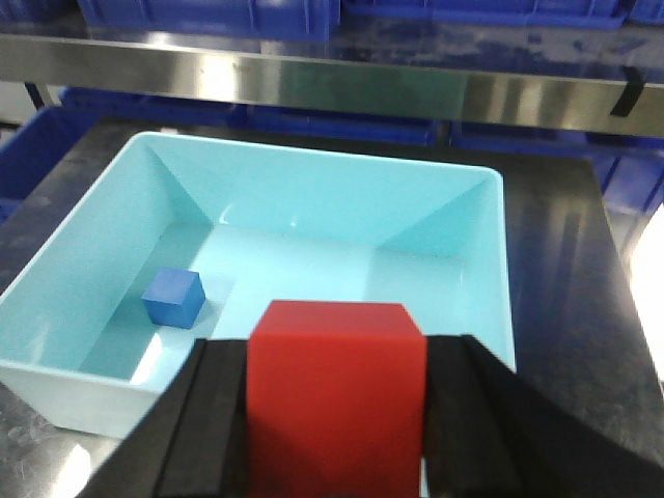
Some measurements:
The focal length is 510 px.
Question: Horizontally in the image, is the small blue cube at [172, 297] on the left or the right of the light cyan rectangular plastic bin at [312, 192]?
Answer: Left

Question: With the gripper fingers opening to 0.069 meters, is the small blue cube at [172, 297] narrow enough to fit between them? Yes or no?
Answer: Yes

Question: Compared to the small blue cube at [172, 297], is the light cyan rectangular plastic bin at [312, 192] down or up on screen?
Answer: Up

